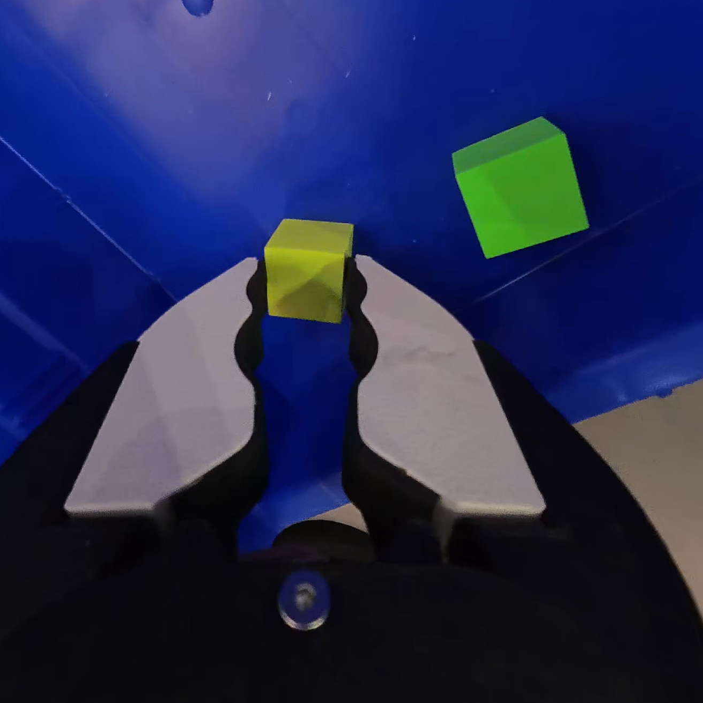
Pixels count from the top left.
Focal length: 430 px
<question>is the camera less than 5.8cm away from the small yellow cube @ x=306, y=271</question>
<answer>No.</answer>
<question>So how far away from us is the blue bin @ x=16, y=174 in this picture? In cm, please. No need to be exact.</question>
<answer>It's roughly 14cm from the lens.</answer>
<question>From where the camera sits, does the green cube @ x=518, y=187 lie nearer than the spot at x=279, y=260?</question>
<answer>Yes.</answer>
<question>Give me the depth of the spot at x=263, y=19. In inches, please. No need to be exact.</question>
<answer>Depth: 4in.</answer>
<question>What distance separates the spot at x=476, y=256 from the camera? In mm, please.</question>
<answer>148mm.</answer>
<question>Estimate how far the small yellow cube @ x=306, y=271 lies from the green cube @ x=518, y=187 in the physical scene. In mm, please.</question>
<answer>About 63mm, straight-line.</answer>
